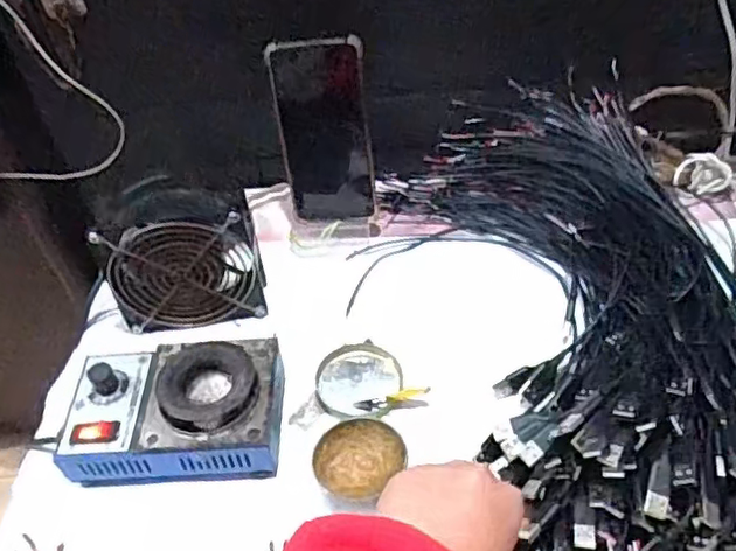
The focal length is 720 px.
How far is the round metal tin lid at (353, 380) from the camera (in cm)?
56.5
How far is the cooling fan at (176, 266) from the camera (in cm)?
59.0
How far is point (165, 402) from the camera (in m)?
0.495
